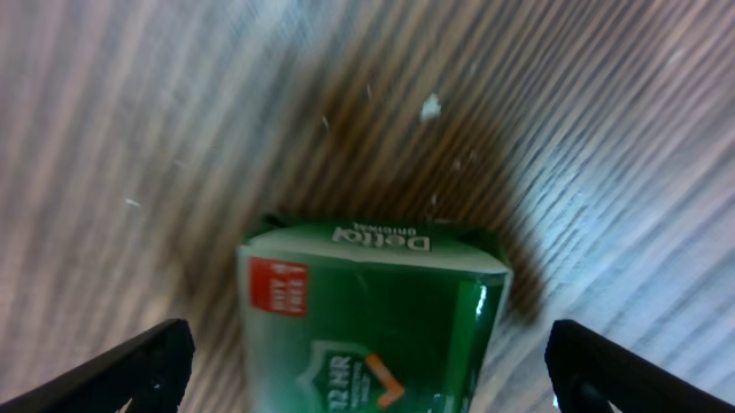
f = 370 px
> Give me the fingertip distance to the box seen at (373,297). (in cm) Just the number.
3.1
